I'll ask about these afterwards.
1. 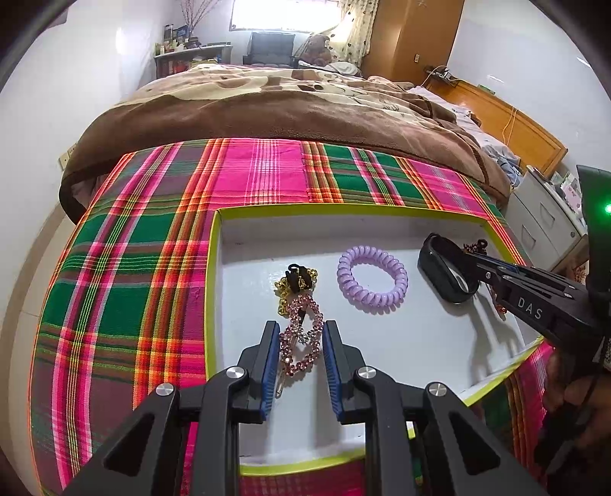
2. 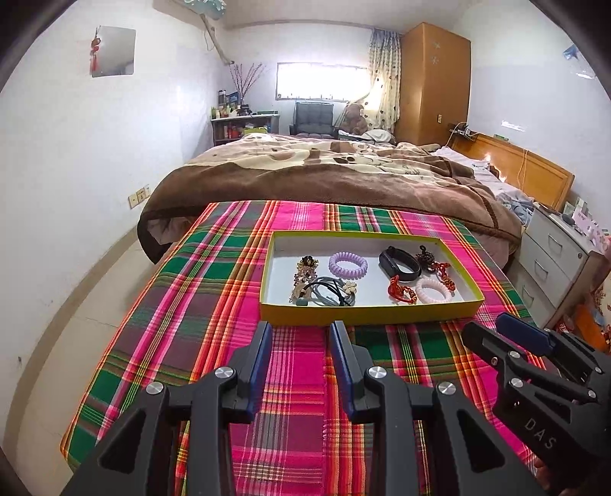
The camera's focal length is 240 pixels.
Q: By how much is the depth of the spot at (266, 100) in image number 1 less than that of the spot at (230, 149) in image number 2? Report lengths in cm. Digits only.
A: 49
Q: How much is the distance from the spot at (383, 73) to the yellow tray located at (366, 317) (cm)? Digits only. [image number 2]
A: 305
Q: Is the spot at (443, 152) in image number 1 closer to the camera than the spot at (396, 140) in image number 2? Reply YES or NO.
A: YES
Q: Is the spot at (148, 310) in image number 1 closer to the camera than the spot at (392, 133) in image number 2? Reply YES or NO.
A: YES
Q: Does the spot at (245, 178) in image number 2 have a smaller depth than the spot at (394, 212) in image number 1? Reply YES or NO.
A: NO
